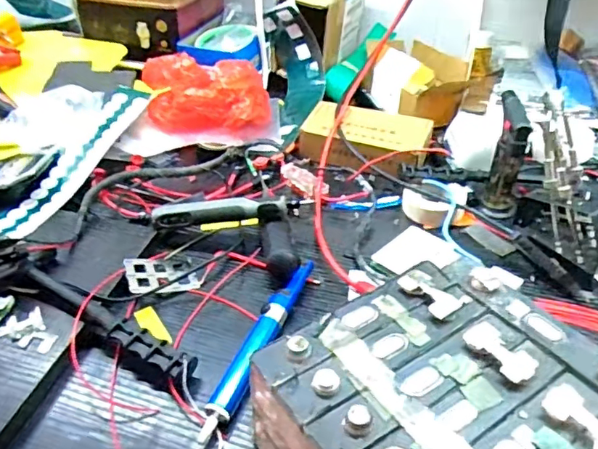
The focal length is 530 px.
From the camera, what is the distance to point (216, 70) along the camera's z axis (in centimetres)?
67.4

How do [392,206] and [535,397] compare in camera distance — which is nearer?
[535,397]

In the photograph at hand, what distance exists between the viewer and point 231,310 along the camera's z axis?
1.560ft

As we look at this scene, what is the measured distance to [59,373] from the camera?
1.339 ft

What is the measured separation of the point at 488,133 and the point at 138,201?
0.423 meters

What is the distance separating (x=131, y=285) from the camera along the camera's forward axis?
1.567 feet

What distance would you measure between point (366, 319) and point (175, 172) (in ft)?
1.102

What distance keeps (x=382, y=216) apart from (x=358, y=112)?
0.553 feet

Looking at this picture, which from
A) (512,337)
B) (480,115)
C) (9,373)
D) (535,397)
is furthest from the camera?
(480,115)

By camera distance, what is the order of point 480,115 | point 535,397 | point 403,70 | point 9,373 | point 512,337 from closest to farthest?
point 535,397 < point 512,337 < point 9,373 < point 480,115 < point 403,70

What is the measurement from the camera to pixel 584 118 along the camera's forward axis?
2.228ft

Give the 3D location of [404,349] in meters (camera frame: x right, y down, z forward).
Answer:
(0.063, 0.075, 0.321)

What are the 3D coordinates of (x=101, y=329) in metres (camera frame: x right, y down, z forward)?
(-0.157, 0.083, 0.424)

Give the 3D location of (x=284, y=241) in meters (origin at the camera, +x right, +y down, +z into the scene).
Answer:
(-0.014, 0.016, 0.505)

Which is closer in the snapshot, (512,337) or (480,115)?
(512,337)

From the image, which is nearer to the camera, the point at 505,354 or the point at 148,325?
the point at 505,354

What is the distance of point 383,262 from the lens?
0.507 meters

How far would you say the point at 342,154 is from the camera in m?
0.644

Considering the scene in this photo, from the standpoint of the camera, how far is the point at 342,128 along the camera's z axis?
2.133 ft

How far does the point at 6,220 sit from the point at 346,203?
35.7cm

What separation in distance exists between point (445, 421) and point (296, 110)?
62.5 centimetres

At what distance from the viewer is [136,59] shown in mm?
786

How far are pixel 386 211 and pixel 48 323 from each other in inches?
13.85
